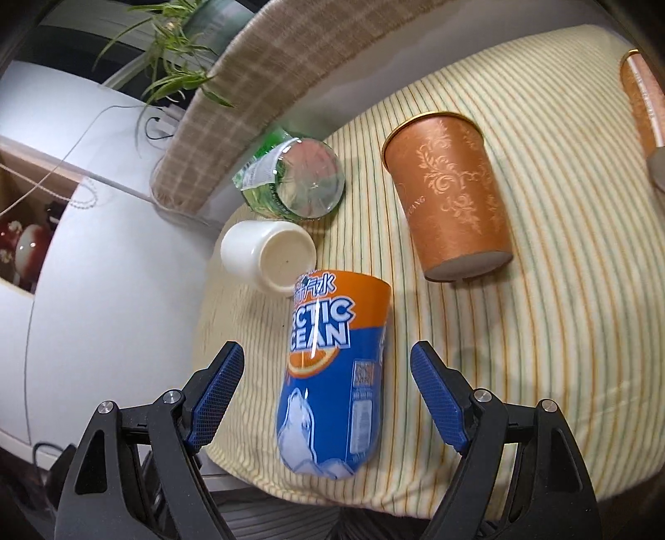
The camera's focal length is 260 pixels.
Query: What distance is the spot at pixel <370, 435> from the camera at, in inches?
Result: Somewhere near 4.9 inches.
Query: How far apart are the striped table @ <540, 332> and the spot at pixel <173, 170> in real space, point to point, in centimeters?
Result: It comes to 57.9 centimeters.
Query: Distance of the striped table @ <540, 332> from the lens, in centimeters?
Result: Roughly 10.2 centimeters from the viewpoint.
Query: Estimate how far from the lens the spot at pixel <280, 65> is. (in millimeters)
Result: The spot at pixel <280, 65> sits about 250 millimeters away.
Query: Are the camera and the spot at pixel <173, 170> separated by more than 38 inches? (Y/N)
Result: N
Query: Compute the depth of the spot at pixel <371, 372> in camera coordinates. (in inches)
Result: Estimated at 5.3 inches.
